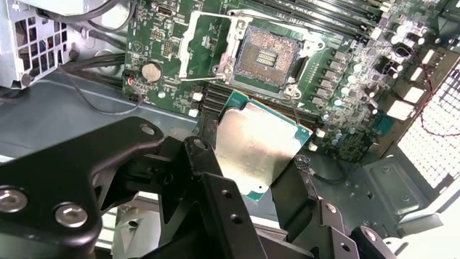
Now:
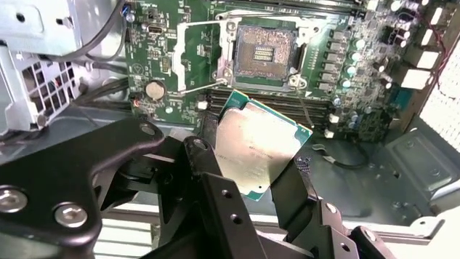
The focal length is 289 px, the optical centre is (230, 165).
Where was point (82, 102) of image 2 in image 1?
[70, 69]
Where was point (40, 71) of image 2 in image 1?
[33, 27]
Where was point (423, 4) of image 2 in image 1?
[419, 43]
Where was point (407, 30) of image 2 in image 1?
[400, 64]
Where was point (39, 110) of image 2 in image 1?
[25, 69]
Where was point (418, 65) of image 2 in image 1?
[405, 98]
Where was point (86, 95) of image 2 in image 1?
[76, 63]
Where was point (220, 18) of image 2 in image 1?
[232, 14]
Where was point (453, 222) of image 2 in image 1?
[417, 245]
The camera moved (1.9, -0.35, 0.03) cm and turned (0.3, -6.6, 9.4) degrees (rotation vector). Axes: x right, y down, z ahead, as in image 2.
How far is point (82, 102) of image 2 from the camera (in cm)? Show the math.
Same point in image 1: (70, 69)
Lens distortion: small
With the camera's turn undone = (70, 69) rotated by (-0.3, 6.6, -9.4) degrees = (99, 99)
Parallax in x = 99 − 82 = 17 px
Pixels from centre = 99 − 230 = -131 px
Depth = (focal length × move right − pixels from centre × move ahead) ÷ parallax = (289 × 1.9 − (-131) × 0.03) ÷ 17 = (549.1 − (-3.93)) ÷ 17 = 553.03 ÷ 17 = 32.5 cm
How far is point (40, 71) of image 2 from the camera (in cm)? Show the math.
Same point in image 1: (33, 27)
Lens distortion: small
With the camera's turn undone = (33, 27) rotated by (-0.3, 6.6, -9.4) degrees = (61, 67)
Parallax in x = 61 − 40 = 21 px
Pixels from centre = 61 − 230 = -169 px
Depth = (focal length × move right − pixels from centre × move ahead) ÷ parallax = (289 × 1.9 − (-169) × 0.03) ÷ 21 = (549.1 − (-5.07)) ÷ 21 = 554.17 ÷ 21 = 26.4 cm
